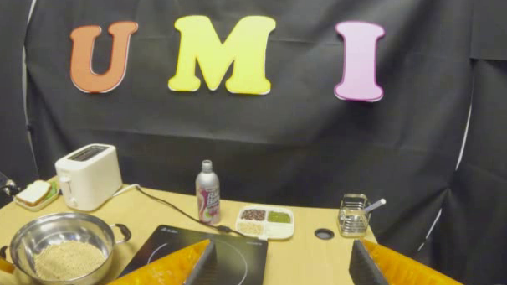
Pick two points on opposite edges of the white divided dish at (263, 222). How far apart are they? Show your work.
Physical size ≈ 16.1 cm
Opposite edges: (235, 222), (293, 222)
Size in the image = 293 - 235 = 58 px
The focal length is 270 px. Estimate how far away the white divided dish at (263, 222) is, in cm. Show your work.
Distance = focal length × physical size / size in the image = 270 × 16.1 / 58 = 74.9 cm
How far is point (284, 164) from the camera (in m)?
0.926
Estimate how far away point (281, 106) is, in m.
0.880
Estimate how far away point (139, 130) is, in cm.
89.1
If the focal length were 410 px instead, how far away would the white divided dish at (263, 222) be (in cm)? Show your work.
Distance = focal length × physical size / size in the image = 410 × 16.1 / 58 = 113.8 cm
